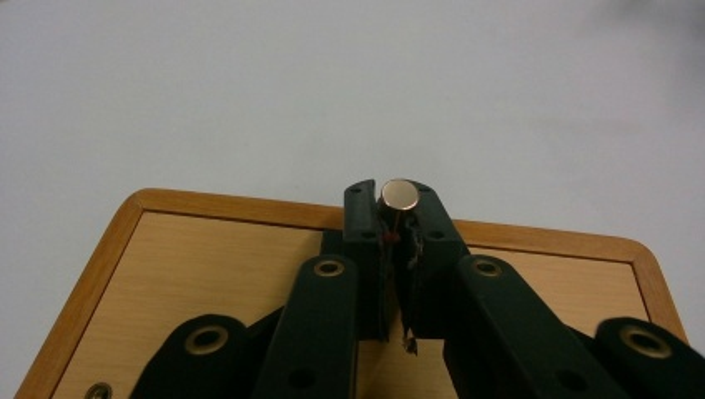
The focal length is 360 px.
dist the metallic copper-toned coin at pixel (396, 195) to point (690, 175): 168 millimeters
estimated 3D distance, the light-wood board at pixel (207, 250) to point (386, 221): 72 millimeters
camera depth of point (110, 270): 122 millimeters
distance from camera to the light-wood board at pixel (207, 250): 128 millimeters
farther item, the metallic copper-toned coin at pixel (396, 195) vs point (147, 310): point (147, 310)
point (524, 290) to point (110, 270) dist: 127 millimeters
